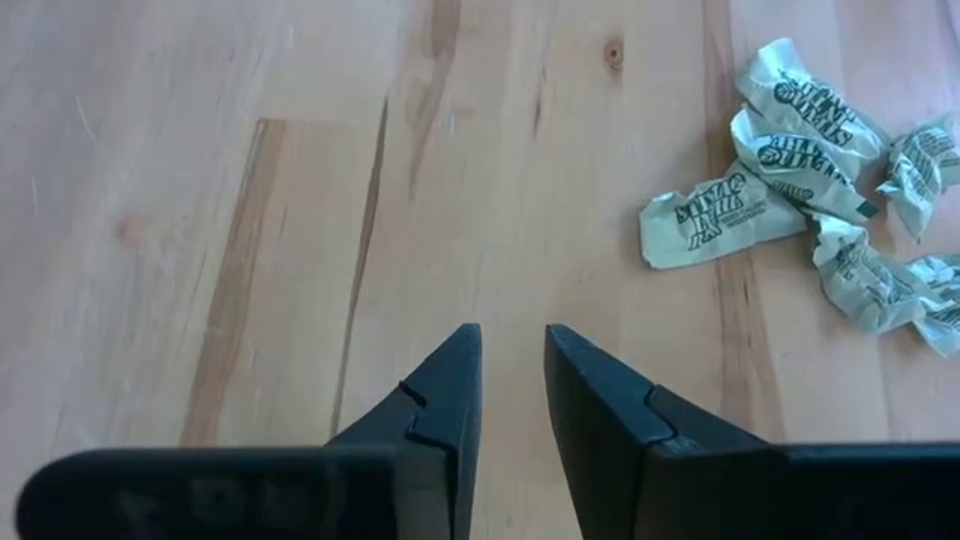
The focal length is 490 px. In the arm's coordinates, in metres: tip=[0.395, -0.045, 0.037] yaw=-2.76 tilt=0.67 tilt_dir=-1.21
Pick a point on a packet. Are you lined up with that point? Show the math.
Packet: pixel (735, 215)
Going straight down, the gripper lands at: (508, 371)
Error right in the picture ≈ 0.079 m
Error up in the picture ≈ 0.052 m
Picture right, in the arm's axes = (cos(yaw), sin(yaw)) = (cos(-2.76), sin(-2.76)) = (-0.928, -0.372)
Picture up, in the arm's axes = (-sin(yaw), cos(yaw)) = (0.372, -0.928)
Move = error right × picture right + error up × picture up = 0.079 × (-0.928, -0.372) + 0.052 × (0.372, -0.928) = (-0.054, -0.078) m
Goal = tip + move = (0.395, -0.045) + (-0.054, -0.078) = (0.341, -0.123) m
Length of the move = √((-0.054)² + (-0.078)²) = 0.095 m
Lined up (within 0.02 m)? 0.095 ≥ 0.02, so no
